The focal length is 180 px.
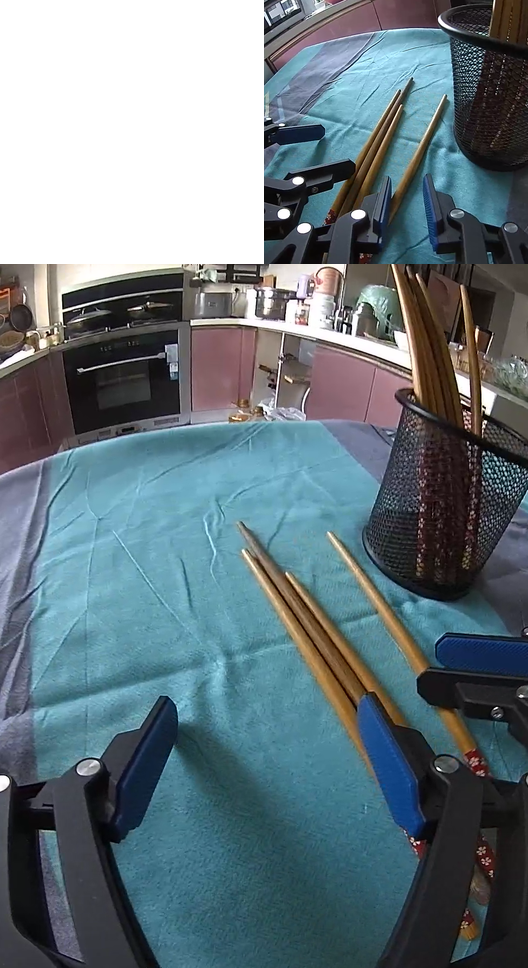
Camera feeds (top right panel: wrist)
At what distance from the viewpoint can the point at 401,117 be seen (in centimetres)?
17.5

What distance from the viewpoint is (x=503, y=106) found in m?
0.077

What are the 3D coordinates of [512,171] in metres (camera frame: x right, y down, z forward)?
(0.085, 0.029, 0.109)

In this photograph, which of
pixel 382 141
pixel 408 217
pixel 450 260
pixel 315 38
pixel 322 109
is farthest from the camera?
pixel 315 38

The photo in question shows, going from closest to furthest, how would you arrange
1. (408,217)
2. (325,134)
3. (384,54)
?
1. (408,217)
2. (325,134)
3. (384,54)

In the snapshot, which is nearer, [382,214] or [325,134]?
[382,214]

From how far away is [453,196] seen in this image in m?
0.112

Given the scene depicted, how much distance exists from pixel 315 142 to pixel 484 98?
0.173 meters

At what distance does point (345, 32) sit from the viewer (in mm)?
809

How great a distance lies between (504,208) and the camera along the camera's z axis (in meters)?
0.095

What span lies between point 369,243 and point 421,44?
0.278 m

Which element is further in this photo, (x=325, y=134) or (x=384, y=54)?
(x=384, y=54)

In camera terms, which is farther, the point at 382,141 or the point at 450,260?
the point at 382,141

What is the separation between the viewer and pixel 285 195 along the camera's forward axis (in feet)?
0.287

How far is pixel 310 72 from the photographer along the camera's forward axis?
318mm

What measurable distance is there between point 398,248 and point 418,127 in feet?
0.338

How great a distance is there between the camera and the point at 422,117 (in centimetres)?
16.7

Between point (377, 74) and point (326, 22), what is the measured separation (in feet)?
2.306

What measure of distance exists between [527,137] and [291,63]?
1.746 feet

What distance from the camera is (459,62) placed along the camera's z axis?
0.274 feet

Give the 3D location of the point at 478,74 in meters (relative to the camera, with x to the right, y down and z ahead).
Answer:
(0.039, -0.028, 0.076)

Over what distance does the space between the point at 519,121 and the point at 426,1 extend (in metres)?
1.953

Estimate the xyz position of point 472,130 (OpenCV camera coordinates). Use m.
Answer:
(0.050, -0.001, 0.109)
